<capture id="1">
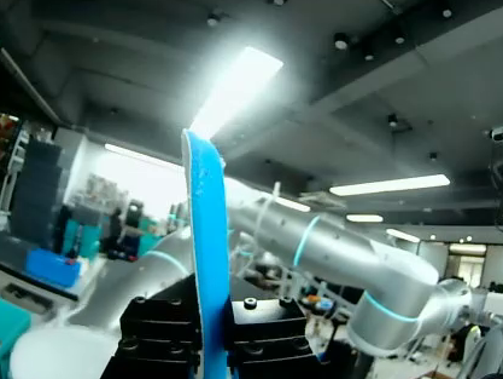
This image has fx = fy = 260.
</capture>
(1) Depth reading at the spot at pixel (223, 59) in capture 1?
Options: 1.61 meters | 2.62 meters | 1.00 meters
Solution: 2.62 meters
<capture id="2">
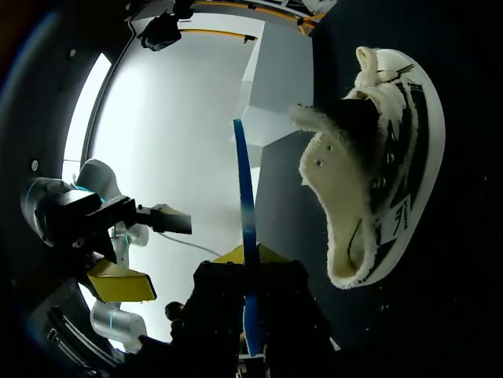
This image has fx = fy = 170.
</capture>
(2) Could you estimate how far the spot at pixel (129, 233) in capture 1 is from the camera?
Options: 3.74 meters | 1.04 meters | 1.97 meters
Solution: 3.74 meters
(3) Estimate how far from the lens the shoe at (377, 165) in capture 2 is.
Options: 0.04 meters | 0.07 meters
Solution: 0.07 meters
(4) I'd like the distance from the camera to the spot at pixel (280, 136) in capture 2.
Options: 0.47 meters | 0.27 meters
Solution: 0.47 meters
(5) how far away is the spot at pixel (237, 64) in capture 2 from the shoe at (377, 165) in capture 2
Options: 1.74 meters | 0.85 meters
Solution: 1.74 meters
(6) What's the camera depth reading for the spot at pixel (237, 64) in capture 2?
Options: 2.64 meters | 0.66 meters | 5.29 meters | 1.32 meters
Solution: 1.32 meters
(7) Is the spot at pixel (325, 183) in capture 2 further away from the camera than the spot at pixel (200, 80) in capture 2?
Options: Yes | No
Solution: No
